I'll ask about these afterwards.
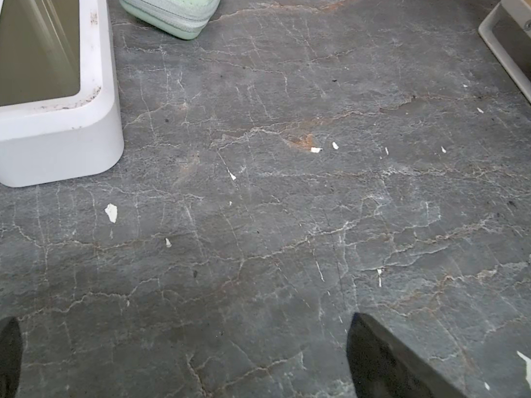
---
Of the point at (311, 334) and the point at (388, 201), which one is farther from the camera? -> point at (388, 201)
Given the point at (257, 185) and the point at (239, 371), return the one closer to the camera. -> point at (239, 371)
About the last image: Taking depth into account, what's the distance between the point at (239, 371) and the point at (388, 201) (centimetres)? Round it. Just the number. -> 12
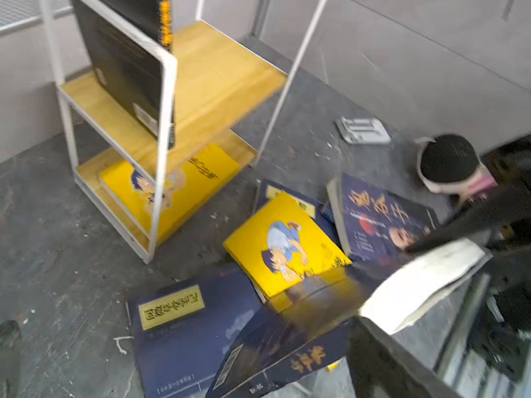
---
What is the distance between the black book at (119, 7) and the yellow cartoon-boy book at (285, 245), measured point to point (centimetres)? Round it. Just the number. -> 41
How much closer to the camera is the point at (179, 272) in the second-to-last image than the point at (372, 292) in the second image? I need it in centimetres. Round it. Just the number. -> 4
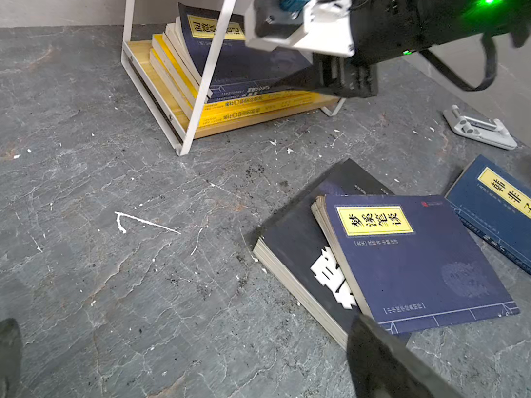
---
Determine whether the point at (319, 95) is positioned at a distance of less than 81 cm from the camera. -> yes
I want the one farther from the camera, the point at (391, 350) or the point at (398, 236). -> point at (398, 236)
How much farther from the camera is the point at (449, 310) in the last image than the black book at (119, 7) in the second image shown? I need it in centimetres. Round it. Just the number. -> 14
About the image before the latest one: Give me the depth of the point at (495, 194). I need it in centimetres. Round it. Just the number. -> 26
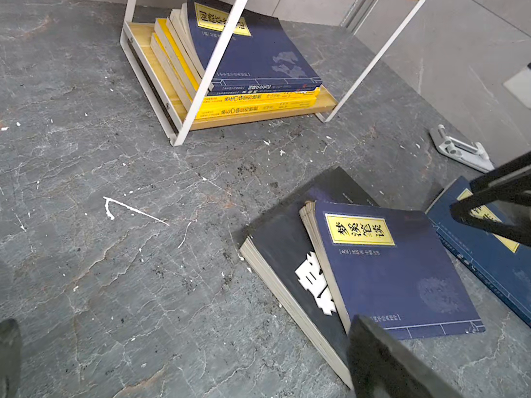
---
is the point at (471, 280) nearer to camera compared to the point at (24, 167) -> no
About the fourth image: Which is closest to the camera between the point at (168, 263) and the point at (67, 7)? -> point at (168, 263)
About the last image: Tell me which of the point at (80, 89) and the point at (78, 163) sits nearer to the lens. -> point at (78, 163)
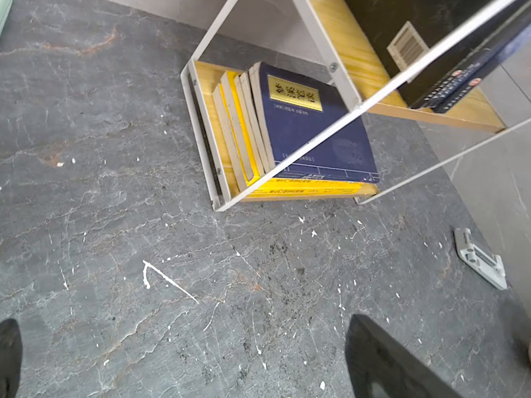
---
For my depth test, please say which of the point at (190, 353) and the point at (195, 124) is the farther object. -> point at (195, 124)
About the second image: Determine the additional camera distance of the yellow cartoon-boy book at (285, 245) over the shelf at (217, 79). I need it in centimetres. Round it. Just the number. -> 8
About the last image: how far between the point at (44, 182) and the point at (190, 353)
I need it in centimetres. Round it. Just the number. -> 21
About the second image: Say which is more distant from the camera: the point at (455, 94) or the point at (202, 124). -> point at (455, 94)
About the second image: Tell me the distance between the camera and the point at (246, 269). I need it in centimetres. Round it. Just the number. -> 52
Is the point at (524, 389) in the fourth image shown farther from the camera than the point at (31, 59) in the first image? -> yes
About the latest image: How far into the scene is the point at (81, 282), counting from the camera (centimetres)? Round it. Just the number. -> 27
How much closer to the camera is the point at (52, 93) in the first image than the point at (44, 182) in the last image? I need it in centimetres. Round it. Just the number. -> 15
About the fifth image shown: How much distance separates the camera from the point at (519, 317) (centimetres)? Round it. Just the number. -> 75
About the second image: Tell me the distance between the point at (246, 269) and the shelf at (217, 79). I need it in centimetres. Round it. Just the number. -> 28
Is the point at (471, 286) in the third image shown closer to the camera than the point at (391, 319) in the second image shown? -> no
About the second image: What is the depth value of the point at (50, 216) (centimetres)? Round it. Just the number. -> 50
